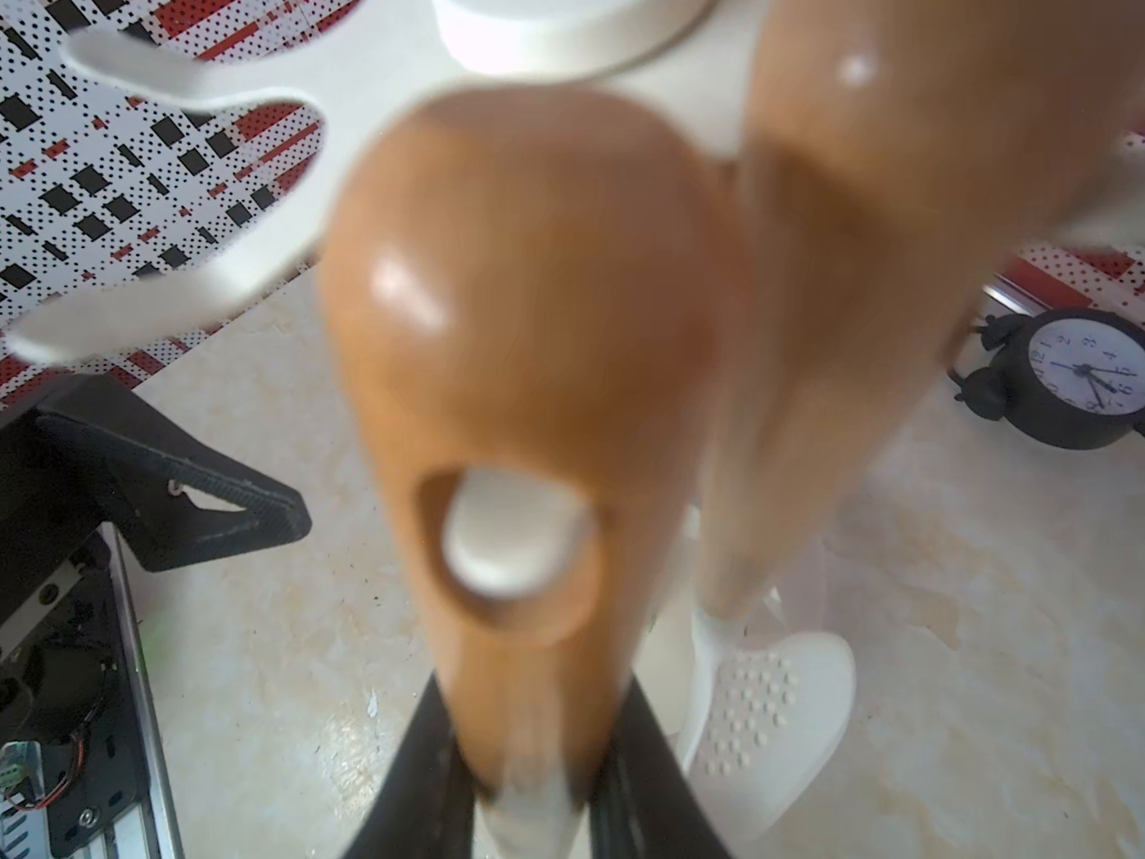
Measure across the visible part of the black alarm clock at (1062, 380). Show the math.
Real size ≈ 9.4 cm
Endpoints: (1038, 439), (1092, 309)
Size in pixels = √((1092 − 1038)² + (439 − 309)²) = 141 px
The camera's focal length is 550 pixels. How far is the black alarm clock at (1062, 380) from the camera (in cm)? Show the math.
Depth = focal length × real size / size in pixels = 550 × 9.4 / 141 = 36.7 cm
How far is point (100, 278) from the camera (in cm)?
57.2
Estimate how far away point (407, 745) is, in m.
0.071
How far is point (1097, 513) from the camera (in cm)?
36.6
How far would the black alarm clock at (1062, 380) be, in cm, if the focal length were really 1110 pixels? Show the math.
Depth = focal length × real size / size in pixels = 1110 × 9.4 / 141 = 74.0 cm
